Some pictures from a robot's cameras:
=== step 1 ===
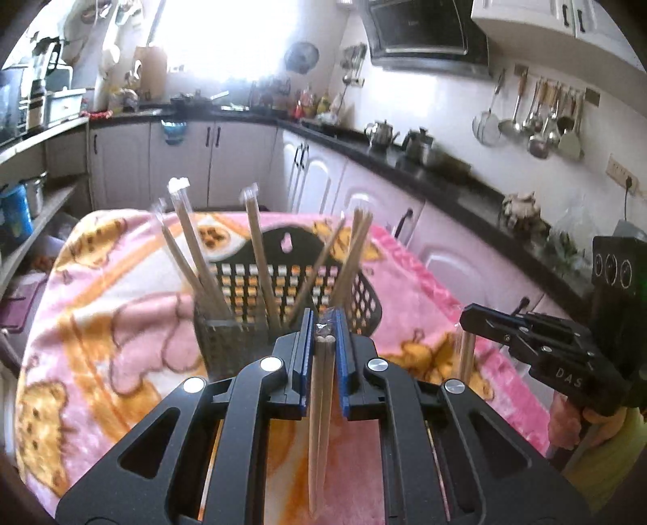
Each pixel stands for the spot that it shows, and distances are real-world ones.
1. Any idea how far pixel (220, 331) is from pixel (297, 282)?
4.3 inches
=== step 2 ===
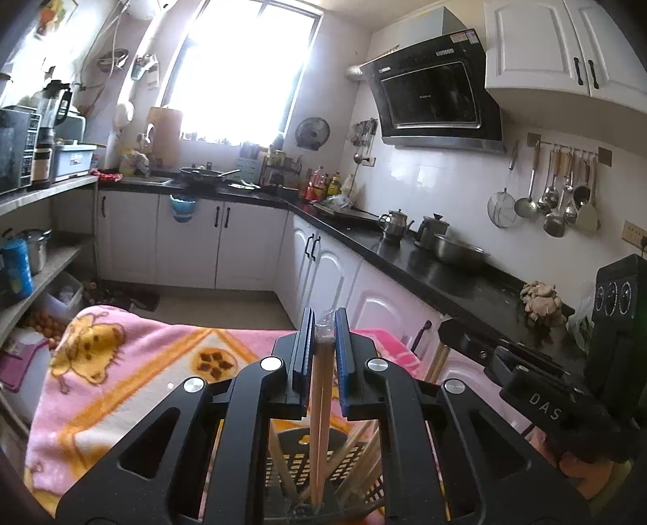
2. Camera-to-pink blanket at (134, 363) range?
12.5 inches
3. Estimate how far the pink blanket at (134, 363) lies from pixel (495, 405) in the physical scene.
29.0 inches
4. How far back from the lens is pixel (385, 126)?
57.3 inches
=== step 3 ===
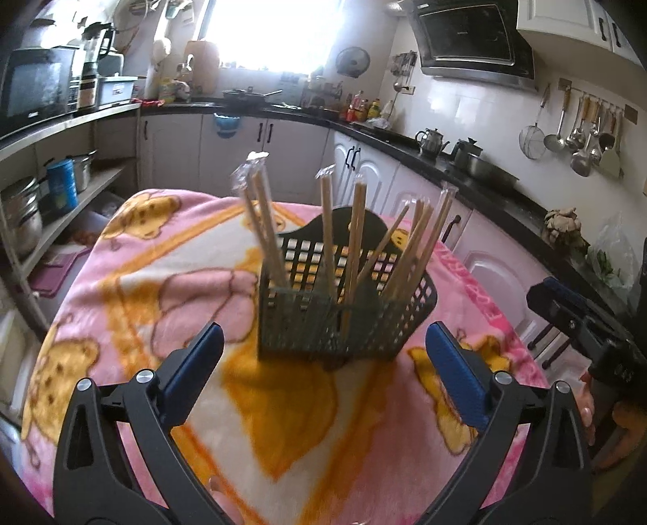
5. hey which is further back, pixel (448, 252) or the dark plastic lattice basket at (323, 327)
Pixel (448, 252)
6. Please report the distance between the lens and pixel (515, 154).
32.5 inches
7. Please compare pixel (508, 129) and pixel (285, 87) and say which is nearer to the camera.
Pixel (508, 129)
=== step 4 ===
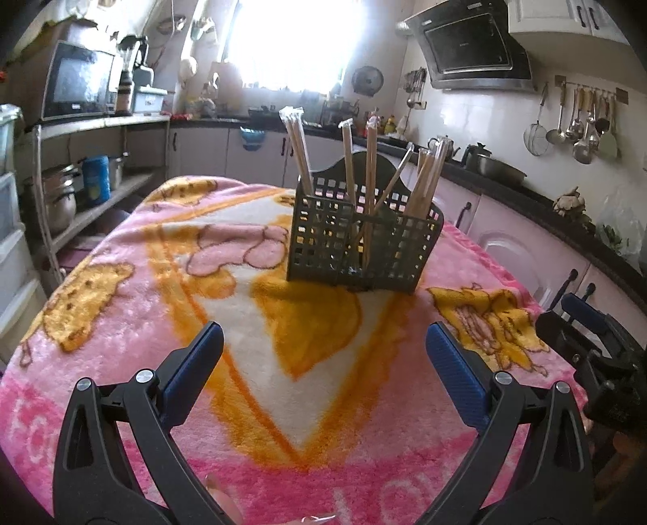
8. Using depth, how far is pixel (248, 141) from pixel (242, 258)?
52.9 inches
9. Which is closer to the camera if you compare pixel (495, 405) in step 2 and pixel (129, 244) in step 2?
Pixel (495, 405) in step 2
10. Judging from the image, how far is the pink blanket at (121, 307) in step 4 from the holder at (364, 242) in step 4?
11.2 inches
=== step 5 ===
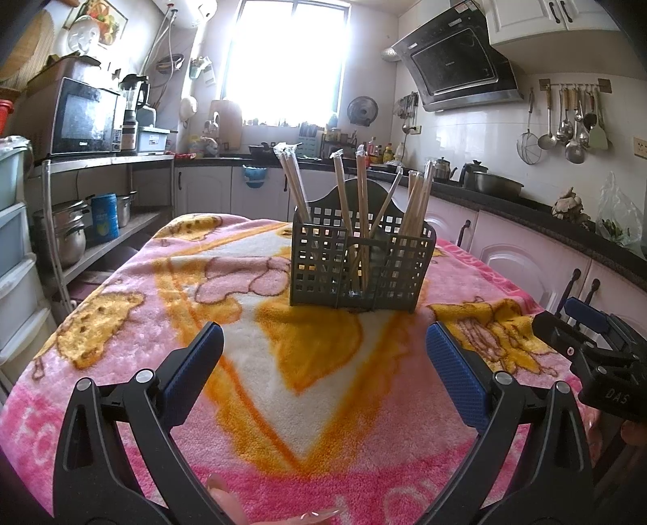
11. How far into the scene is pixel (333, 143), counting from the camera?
80.6 inches
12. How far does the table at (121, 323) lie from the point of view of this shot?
8.4 inches
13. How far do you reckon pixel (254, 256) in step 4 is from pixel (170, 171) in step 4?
61.2 inches
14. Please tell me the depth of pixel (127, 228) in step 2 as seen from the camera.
44.8 inches
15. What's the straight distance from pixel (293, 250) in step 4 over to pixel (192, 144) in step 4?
61.0 inches
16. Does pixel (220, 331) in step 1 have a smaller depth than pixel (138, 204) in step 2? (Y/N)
Y
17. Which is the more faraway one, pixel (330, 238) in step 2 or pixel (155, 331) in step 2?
Pixel (330, 238) in step 2
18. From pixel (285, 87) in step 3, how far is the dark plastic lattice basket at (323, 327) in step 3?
81.0 inches
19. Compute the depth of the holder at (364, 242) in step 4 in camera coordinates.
11.3 inches
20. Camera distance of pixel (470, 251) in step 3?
23.2 inches
